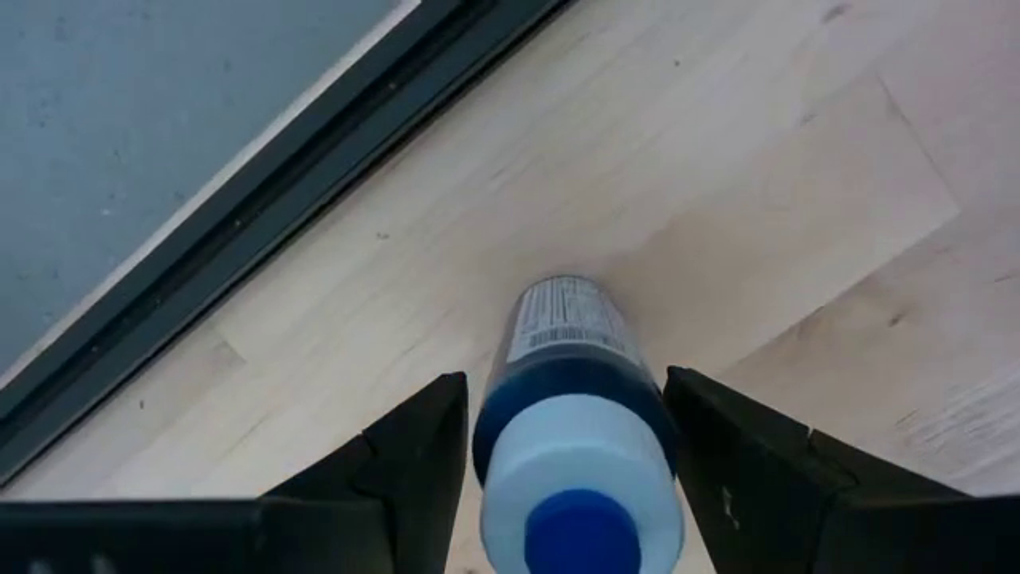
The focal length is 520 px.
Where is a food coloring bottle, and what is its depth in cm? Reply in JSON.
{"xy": [569, 405], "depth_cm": 7.2}
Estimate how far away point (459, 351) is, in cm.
15.9
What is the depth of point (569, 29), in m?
0.137
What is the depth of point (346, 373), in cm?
16.4
